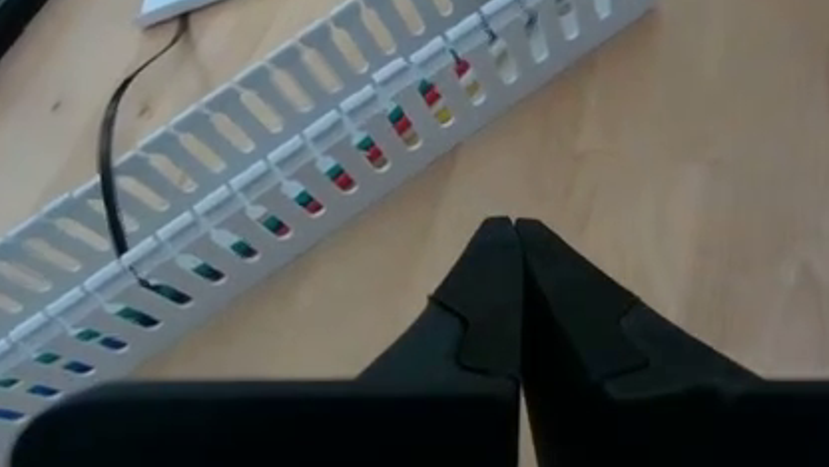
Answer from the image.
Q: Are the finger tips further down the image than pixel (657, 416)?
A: No.
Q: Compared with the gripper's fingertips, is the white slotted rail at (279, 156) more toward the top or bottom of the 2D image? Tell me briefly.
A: The white slotted rail at (279, 156) is nearer the top of the 2D image than the gripper's fingertips.
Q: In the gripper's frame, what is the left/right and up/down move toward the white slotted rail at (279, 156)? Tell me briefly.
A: You'd move 69 millimeters to the left and 20 millimeters down.
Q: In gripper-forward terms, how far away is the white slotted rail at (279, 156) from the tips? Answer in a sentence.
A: The forward distance from the fingertips along the gripper's pointing direction to the white slotted rail at (279, 156) is 96 millimeters.
